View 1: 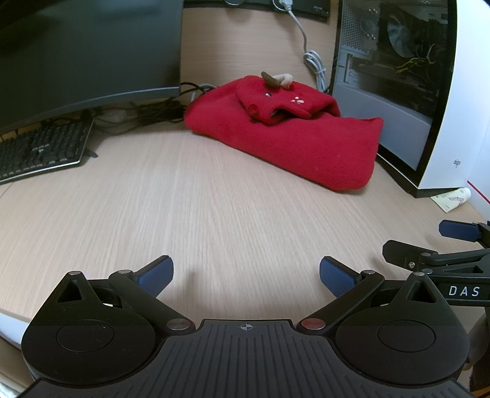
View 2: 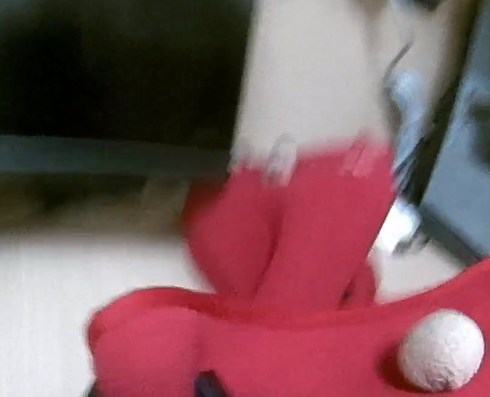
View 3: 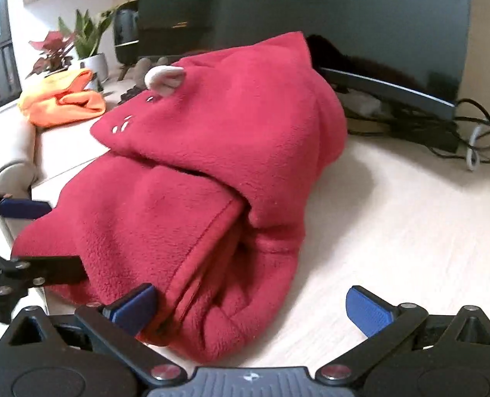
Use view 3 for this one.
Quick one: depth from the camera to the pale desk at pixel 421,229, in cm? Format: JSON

{"answer_cm": 23.7}

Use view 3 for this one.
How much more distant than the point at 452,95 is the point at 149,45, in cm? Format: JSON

{"answer_cm": 39.4}

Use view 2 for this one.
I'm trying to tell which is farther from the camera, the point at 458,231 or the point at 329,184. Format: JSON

{"answer": "point at 458,231"}

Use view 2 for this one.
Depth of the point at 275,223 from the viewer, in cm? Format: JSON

{"answer_cm": 33.2}

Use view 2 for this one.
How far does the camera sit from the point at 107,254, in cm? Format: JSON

{"answer_cm": 35.2}

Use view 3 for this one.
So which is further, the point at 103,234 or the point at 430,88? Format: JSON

{"answer": "point at 430,88"}

